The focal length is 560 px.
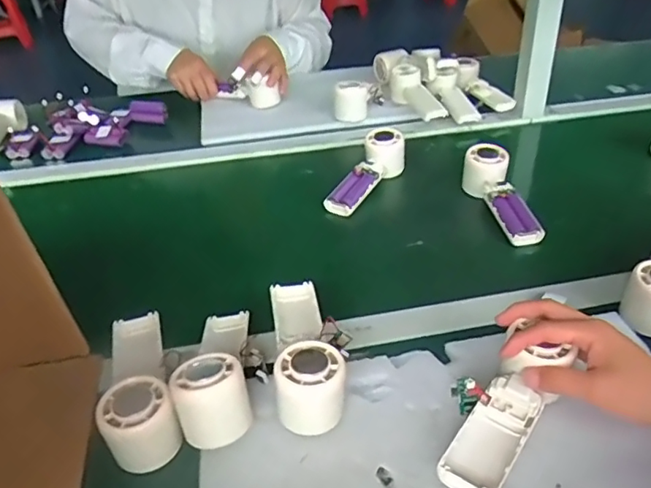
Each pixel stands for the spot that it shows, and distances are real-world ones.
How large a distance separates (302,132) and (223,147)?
132mm

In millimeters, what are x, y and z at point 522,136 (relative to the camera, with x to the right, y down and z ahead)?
(339, -185, 952)

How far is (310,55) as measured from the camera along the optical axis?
1.120 m

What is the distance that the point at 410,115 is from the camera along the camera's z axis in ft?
3.028

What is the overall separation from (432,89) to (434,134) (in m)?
0.113

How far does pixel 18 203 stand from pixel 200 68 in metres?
0.381

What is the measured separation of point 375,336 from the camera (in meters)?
0.552

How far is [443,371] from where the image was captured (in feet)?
1.621

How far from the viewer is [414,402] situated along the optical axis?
471mm

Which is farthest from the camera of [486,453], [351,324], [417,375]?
[351,324]

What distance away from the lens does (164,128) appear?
1013mm

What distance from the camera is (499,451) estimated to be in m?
0.405

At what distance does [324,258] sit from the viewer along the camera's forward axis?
691mm

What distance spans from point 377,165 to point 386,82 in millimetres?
318

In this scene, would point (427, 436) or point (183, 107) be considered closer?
point (427, 436)

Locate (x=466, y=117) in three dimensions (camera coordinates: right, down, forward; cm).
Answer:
(23.4, -21.0, 92.0)

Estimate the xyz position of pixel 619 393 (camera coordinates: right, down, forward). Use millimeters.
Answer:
(211, 107, 395)

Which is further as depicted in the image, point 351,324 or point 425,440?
point 351,324

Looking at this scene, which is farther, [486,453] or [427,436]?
[427,436]

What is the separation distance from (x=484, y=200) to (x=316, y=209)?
8.56 inches

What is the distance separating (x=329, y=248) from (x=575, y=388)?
0.352 m

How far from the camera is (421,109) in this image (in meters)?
0.959

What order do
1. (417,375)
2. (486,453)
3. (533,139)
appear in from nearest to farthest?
(486,453) → (417,375) → (533,139)
